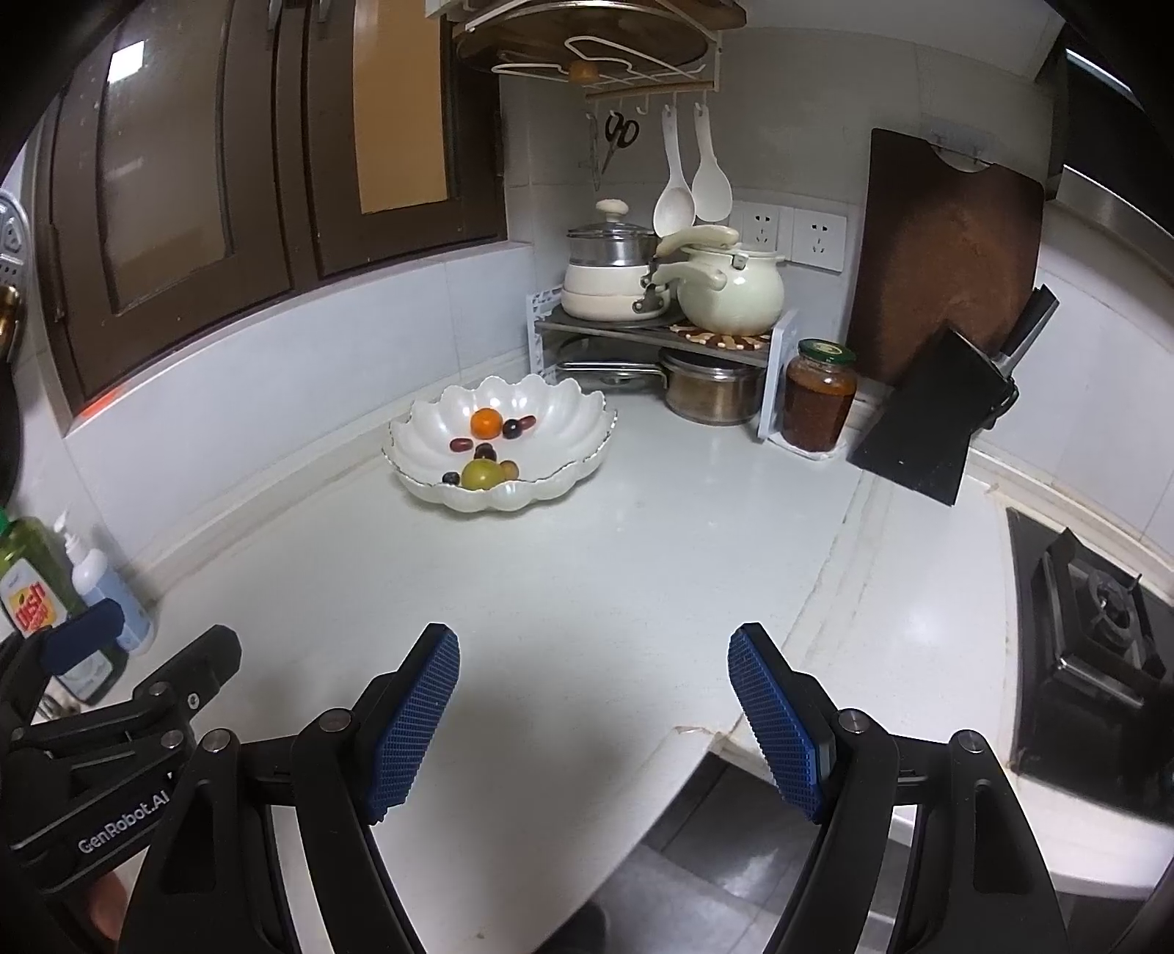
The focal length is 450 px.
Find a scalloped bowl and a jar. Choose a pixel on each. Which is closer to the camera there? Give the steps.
Scalloped bowl: at (585, 428), depth ≈ 58.2 cm
Jar: at (821, 379), depth ≈ 51.6 cm
Compare the depths: 51.6 < 58.2
Closer to the camera: jar
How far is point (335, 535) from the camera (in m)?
0.468
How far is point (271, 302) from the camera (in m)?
0.446
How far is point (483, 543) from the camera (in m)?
0.455
